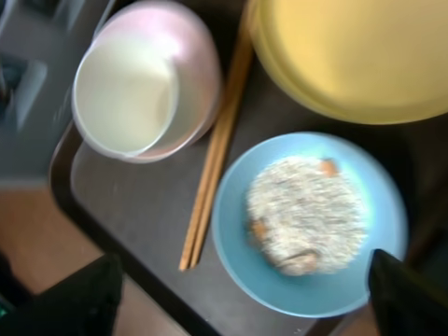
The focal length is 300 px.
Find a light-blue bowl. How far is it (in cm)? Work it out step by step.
Location: (309, 295)
Endpoints: (249, 295), (365, 151)
Apparent span = sqrt((365 - 249)^2 + (295 - 151)^2) = 185 px
Actual span ≈ 13.4 cm
Distance from the camera = focal length * actual span / apparent span = 300 * 13.4 / 185 = 21.7 cm
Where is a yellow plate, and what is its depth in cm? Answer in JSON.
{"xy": [377, 61], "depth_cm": 22.3}
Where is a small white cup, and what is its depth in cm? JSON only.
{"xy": [126, 83], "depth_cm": 19.5}
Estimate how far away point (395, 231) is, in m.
0.204
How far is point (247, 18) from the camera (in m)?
0.250
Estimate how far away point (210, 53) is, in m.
0.220
